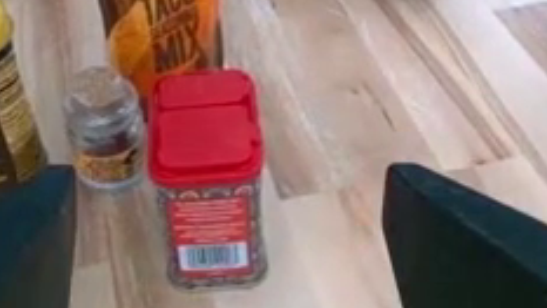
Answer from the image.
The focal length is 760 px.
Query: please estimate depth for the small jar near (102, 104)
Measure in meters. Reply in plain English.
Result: From the lens, the small jar near (102, 104) is about 0.378 m away.
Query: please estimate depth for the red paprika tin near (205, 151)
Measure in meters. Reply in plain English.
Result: From the lens, the red paprika tin near (205, 151) is about 0.314 m away.
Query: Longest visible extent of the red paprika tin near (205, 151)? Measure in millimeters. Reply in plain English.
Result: The overall length of the red paprika tin near (205, 151) works out to 100 mm.
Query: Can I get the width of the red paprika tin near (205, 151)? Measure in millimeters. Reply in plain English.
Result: The real-world width of the red paprika tin near (205, 151) is close to 43 mm.
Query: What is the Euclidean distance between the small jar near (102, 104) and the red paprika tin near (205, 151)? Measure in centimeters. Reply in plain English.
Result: Measured point to point, the small jar near (102, 104) and the red paprika tin near (205, 151) are 8.2 cm apart.
